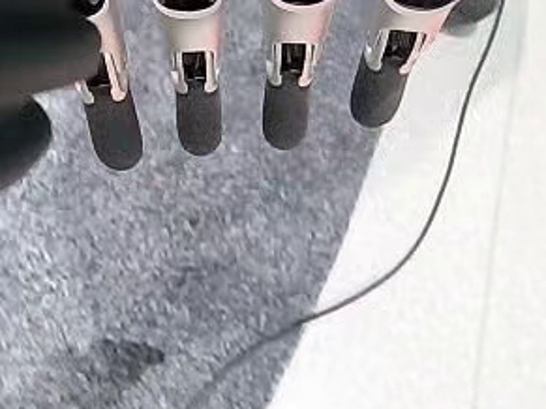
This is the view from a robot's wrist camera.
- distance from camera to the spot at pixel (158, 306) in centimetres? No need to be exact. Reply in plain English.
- 52 centimetres, roughly.
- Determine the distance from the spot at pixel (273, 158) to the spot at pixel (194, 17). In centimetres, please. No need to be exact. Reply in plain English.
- Roughly 47 centimetres in a straight line.
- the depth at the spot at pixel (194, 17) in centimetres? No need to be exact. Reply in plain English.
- Its depth is about 15 centimetres.
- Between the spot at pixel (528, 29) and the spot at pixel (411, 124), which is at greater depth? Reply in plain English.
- It's the spot at pixel (528, 29).
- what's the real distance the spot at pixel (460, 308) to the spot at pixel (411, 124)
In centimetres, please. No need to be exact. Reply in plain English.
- ~22 centimetres
